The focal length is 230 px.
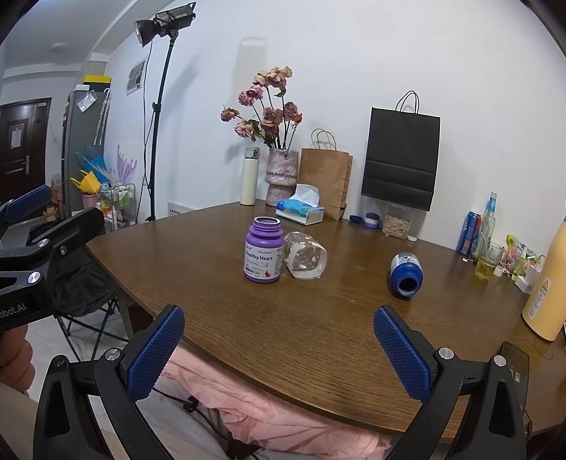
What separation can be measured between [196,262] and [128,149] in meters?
1.917

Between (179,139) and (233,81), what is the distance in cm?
52.7

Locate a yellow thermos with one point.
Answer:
(555,284)

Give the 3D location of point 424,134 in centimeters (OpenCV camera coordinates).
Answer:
(45.6, -31.2, 58.5)

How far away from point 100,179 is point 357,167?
2.249 metres

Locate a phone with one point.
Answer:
[514, 361]

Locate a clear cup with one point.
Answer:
(305, 258)

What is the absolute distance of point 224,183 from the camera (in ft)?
3.850

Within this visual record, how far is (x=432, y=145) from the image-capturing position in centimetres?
57.5

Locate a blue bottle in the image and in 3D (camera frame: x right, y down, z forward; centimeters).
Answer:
(406,274), at (20.9, 7.4, 33.9)

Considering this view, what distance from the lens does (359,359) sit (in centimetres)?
22.0

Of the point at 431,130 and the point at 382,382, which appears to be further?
the point at 431,130

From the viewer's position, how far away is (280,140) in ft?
2.822

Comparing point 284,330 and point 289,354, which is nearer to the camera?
point 289,354

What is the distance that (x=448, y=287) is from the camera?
0.406 m

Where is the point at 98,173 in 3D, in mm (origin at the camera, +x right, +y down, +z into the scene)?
(-1841, -593, 1663)

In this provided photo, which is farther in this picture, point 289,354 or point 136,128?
point 136,128

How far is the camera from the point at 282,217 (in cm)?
78.7

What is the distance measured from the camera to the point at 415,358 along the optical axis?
6.3 cm

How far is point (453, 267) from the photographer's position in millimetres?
529

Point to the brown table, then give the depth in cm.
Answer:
(320, 321), 28.8 cm

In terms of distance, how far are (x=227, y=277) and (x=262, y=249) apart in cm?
8.2
